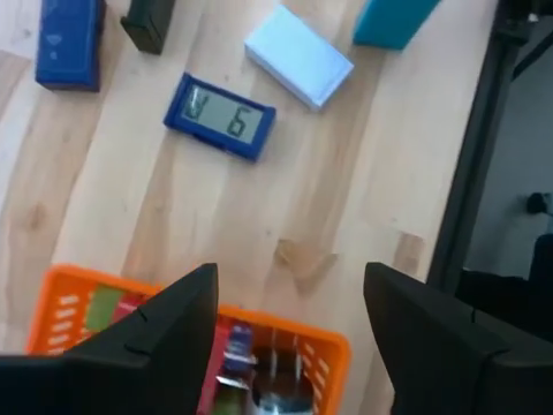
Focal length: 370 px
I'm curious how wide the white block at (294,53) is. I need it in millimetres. The white block at (294,53): about 36 mm.
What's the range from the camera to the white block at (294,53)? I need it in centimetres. Somewhere near 22.3 cm.
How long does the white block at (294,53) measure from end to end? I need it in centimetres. Around 5.8 cm, longest side.
